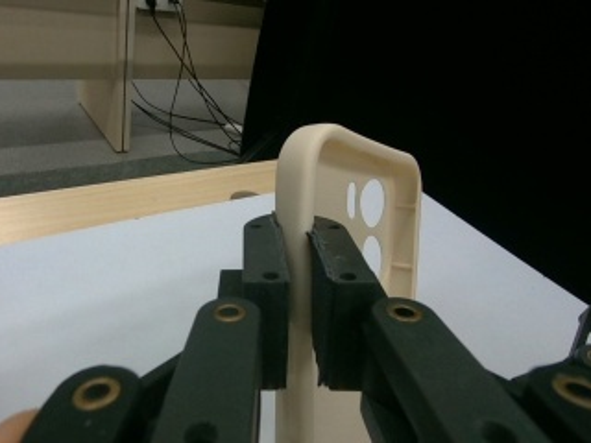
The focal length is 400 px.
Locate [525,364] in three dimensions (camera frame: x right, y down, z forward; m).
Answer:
(0.208, 0.130, 0.383)

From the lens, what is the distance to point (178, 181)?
0.493 m

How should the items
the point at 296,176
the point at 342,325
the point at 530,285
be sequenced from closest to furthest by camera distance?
the point at 342,325 → the point at 296,176 → the point at 530,285

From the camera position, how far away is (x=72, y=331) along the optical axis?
271 mm

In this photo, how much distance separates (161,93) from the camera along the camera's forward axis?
2077mm

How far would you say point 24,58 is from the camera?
50.71 inches

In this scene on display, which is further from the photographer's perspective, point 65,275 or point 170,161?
point 170,161

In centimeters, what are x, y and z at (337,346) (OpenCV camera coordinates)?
(0.8, 2.5, 8.2)

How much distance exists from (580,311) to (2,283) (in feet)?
1.882

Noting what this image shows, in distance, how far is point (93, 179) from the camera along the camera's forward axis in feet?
4.919

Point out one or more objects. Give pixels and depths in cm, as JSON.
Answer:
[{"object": "beige phone case", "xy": [346, 185], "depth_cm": 17.9}]

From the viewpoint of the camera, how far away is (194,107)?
7.231ft

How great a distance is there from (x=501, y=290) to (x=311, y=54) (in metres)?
1.088

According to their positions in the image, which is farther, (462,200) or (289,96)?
(289,96)

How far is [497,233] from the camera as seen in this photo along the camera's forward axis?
3.564ft

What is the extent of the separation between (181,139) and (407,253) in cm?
186.9

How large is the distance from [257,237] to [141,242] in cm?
29.4

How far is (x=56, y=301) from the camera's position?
0.285 m
